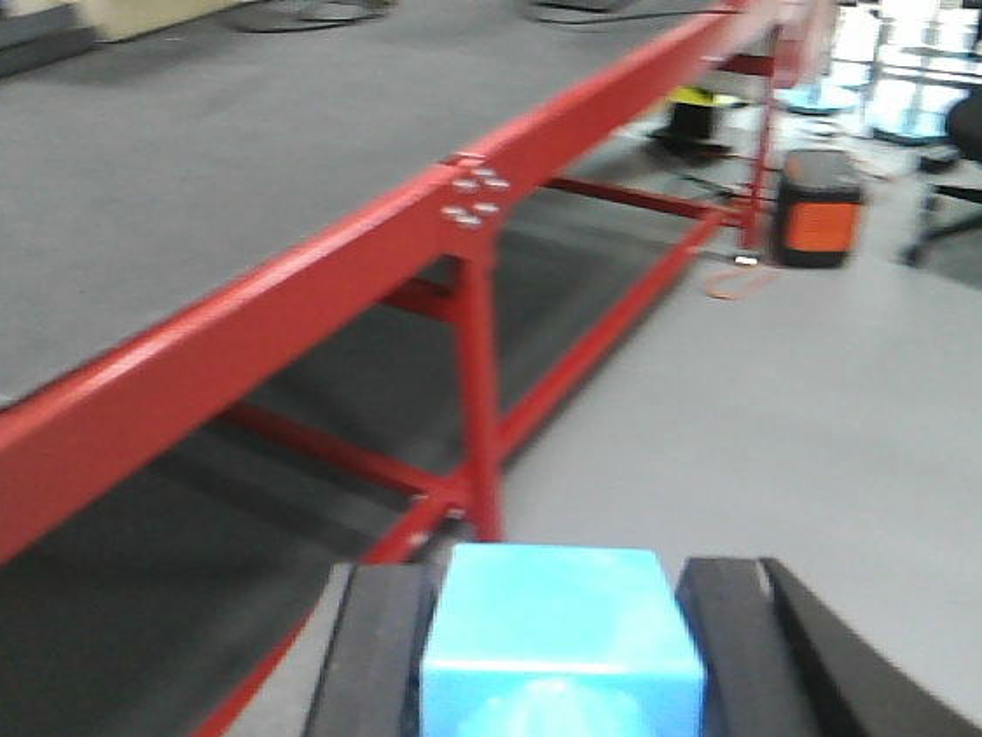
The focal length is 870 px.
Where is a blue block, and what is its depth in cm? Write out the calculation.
Location: (561, 671)
Edges: (422, 678), (701, 697)
Span in the image = √((701 − 422)² + (697 − 678)²) = 280 px
Physical span ≈ 3.1 cm
Depth = focal length × physical span / span in the image = 870 × 3.1 / 280 = 9.6 cm
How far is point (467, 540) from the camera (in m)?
1.596
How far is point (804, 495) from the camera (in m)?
1.705
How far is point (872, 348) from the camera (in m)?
2.118
